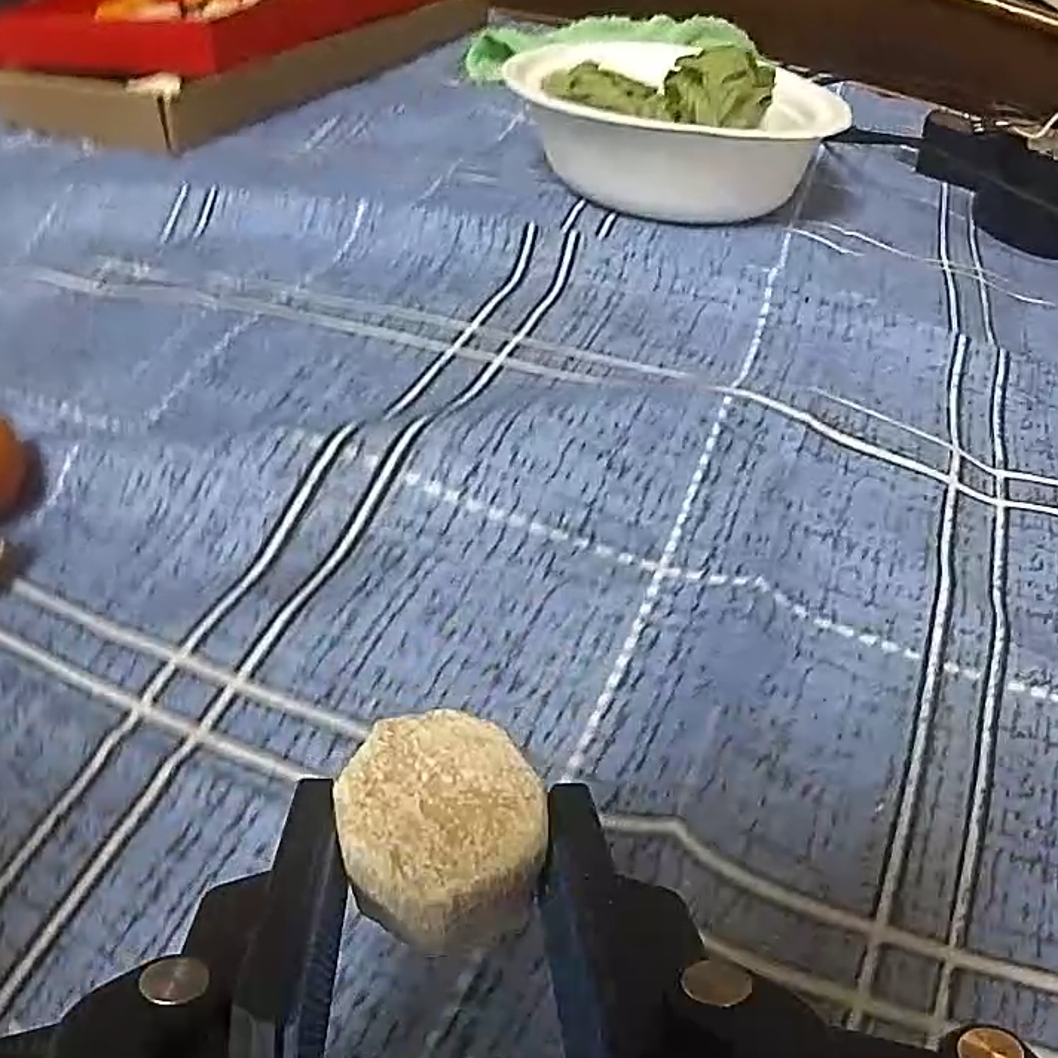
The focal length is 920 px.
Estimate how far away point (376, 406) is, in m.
0.258
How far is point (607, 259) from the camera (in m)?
0.318
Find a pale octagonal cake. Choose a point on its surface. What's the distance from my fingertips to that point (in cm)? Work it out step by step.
Where the fingertips would meet: at (444, 846), depth ≈ 12.9 cm
Pale octagonal cake: at (440, 849), depth ≈ 10.1 cm
Forward = object depth − fingertip depth = 10.1 − 12.9 = -2.8 cm
Right of the fingertips ≈ -0.1 cm
Down from the fingertips ≈ -0.8 cm
Straight-line distance = √(forward² + right² + down²) = √((-2.8)² + (-0.1)² + (-0.8)²) = 2.9 cm
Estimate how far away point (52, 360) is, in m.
0.289
